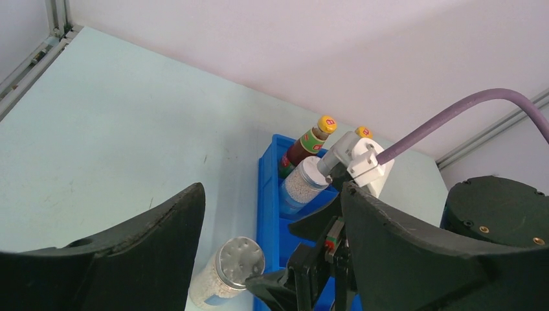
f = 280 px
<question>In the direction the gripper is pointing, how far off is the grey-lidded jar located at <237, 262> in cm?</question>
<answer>2.6 cm</answer>
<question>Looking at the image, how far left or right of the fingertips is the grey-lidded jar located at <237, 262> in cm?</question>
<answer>4.2 cm to the left</answer>
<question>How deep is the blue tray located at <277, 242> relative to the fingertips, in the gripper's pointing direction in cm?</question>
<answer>8.8 cm</answer>
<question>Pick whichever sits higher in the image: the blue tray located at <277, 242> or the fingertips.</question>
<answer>the fingertips</answer>
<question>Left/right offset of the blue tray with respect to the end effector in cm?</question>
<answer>0.4 cm to the right</answer>
